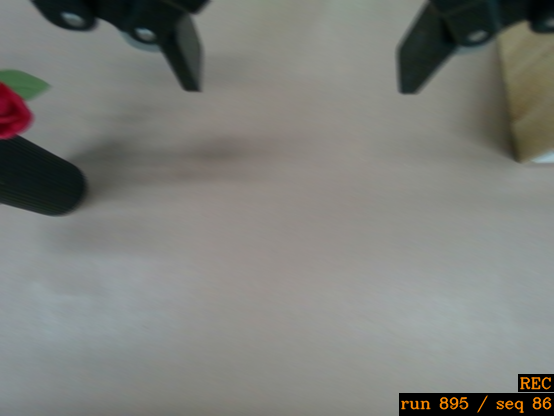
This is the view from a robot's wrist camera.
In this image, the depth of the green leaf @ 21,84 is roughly 15.8 inches.
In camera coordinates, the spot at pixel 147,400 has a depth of 19.9 inches.
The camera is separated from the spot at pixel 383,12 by 25.3 inches.
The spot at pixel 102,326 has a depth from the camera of 20.8 inches.
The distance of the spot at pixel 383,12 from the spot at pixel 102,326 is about 29.6 inches.
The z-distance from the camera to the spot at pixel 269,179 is 22.6 inches.
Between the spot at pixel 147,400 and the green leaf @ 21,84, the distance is 18.5 inches.
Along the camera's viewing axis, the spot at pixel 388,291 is 21.1 inches out.
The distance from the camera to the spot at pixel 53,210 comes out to 20.9 inches.
